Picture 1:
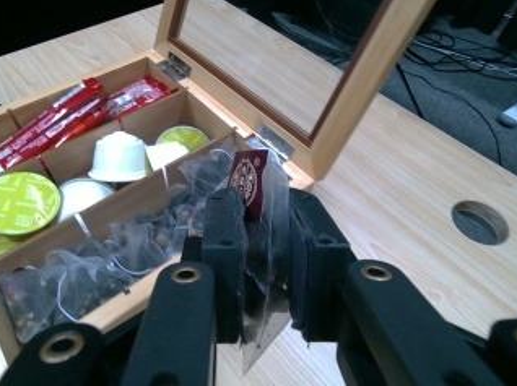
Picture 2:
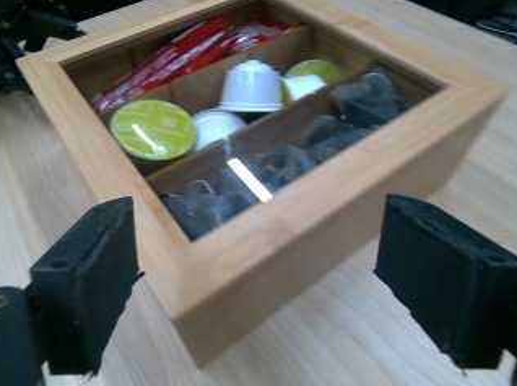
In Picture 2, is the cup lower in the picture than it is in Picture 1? no
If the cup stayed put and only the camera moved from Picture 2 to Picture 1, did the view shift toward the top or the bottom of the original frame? the top
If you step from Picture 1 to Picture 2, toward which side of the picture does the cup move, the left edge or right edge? right edge
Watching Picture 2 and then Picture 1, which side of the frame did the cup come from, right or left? right
